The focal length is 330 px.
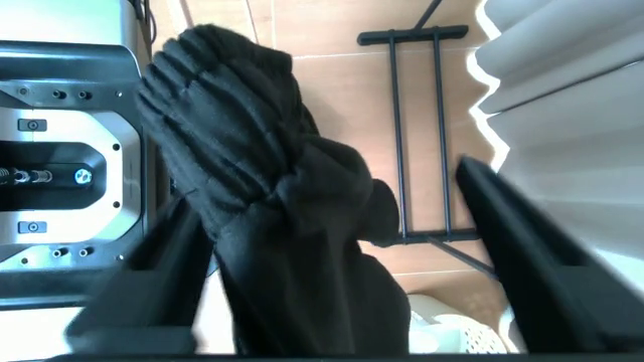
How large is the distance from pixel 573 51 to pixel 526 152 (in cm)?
36.2

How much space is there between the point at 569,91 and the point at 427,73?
19.31 inches

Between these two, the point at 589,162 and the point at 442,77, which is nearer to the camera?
the point at 589,162

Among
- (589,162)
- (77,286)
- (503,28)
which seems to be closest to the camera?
(77,286)

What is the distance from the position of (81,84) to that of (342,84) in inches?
37.90

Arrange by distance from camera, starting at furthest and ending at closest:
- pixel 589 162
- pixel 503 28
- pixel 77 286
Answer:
1. pixel 503 28
2. pixel 589 162
3. pixel 77 286

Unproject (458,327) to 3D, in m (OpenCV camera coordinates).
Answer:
(0.396, 0.424, 0.924)

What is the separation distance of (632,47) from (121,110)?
3.087 feet

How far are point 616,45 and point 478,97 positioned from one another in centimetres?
54.3

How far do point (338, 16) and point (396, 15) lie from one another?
22.3cm

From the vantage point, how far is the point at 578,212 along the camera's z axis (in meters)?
0.89

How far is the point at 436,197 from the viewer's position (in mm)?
1228

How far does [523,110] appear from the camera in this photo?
3.370 feet

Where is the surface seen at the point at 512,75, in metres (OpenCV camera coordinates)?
(0.633, -0.349, 1.056)

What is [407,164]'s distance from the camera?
4.013ft

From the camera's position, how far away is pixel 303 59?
1207mm

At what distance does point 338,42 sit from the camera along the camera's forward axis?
1210 millimetres

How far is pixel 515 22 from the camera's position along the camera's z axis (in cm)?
103.4

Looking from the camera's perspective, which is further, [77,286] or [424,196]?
[424,196]

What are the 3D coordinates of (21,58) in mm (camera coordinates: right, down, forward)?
(-321, -131, 336)

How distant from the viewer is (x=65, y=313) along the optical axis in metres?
0.34

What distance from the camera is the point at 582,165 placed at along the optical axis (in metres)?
0.84
